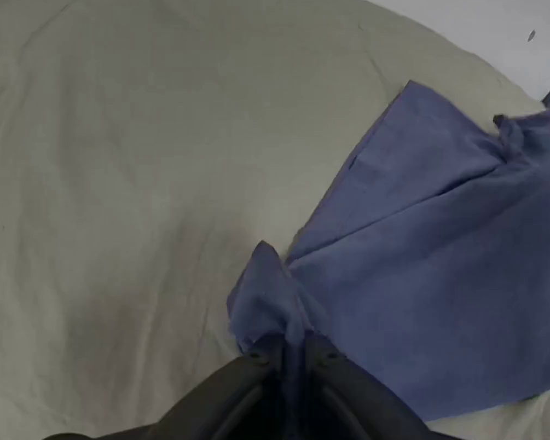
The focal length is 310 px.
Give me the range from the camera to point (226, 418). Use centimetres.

About 6.3 cm from the camera.

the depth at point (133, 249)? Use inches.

6.4 in.

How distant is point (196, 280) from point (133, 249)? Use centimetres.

Around 4.0 cm, point to point.

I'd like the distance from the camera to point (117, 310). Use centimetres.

I'd say 14.4 cm.

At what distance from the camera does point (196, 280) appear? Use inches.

Its depth is about 6.5 in.

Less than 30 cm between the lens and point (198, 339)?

Yes

